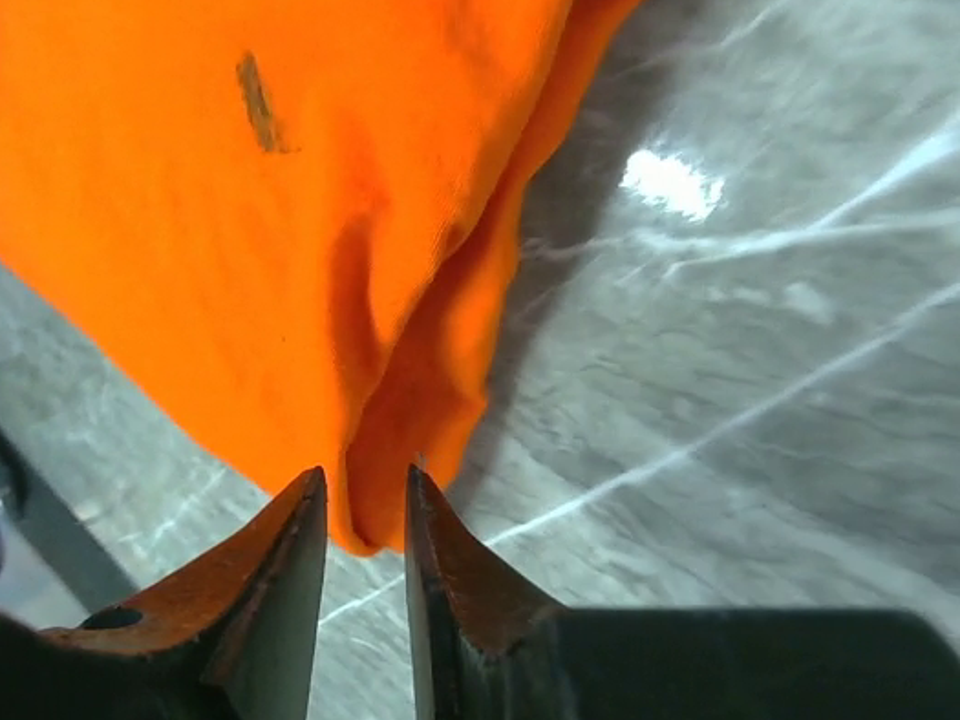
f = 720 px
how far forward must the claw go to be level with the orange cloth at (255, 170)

0.063 meters more.

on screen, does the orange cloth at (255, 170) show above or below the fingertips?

In the photo, the orange cloth at (255, 170) is above the fingertips.

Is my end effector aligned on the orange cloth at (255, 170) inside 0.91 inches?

no

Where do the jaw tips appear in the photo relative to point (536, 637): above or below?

In the photo, the jaw tips are above point (536, 637).

